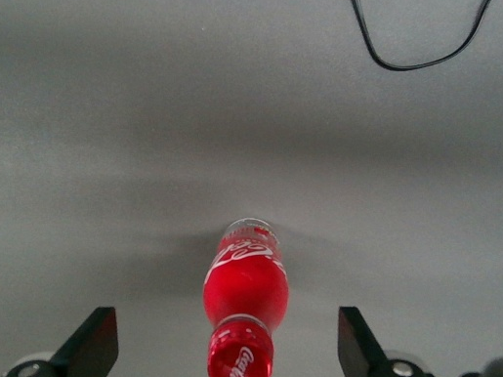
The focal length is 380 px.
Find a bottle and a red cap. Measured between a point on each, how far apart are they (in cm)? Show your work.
Bottle: at (245, 287), depth ≈ 19.1 cm
Red cap: at (240, 345), depth ≈ 14.6 cm
Offset across the image ≈ 1.0 cm
Depth offset = 19.1 - 14.6 = 4.5 cm
Straight-line distance = √(offset across the image² + depth offset²) = √(1.0² + 4.5²) = 4.6 cm
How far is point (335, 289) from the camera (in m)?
0.331
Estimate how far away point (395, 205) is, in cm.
32.5
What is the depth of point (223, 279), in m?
0.199
